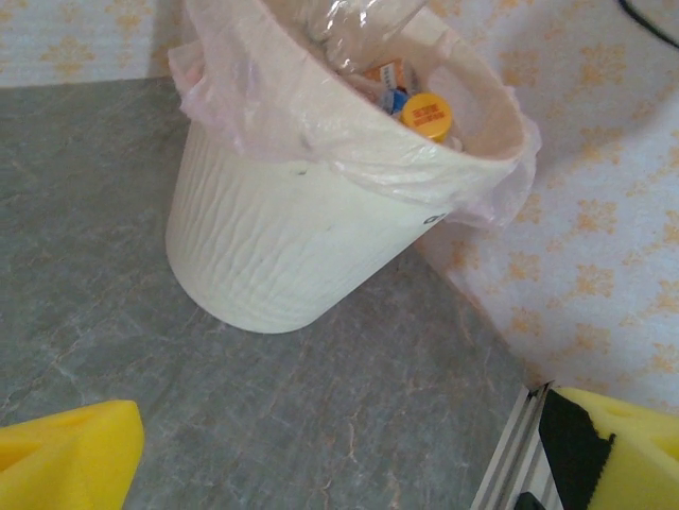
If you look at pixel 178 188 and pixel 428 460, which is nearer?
pixel 178 188

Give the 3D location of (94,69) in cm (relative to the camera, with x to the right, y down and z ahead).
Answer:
(-31.2, -24.2, 53.8)

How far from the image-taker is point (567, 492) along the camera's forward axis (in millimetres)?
84

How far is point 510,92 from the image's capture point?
1.246ft

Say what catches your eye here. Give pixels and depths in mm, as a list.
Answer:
- thin pale liner (244, 95): 237 mm
- orange cap (427, 115): 245 mm

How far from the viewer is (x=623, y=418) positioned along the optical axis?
0.074 metres

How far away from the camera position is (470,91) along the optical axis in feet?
1.324

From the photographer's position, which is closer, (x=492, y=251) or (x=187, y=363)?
(x=187, y=363)

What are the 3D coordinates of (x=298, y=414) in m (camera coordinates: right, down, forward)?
(-0.037, 0.163, 0.429)

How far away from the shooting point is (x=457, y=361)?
0.591 m

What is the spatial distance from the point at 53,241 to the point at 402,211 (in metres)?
0.341

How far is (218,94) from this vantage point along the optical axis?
0.806 ft

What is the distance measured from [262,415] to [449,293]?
1.239ft

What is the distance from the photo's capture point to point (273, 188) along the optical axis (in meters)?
0.290

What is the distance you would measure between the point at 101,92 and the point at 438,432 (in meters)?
0.611

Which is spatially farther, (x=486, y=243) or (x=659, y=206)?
(x=486, y=243)

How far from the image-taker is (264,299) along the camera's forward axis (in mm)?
396

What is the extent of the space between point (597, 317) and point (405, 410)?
33.2 cm
